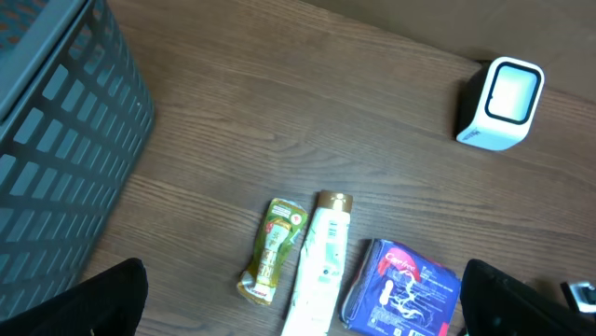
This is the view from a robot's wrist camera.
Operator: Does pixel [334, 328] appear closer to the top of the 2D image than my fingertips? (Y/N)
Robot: N.
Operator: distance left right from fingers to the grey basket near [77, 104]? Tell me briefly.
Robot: That's 186mm left.
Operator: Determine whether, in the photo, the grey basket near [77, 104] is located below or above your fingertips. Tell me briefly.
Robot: The grey basket near [77, 104] appears above the fingertips in the photo.
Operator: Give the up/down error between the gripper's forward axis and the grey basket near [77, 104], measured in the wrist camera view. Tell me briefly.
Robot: Just 10mm up.
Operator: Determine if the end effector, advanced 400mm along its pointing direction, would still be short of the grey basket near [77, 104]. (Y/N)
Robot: N.
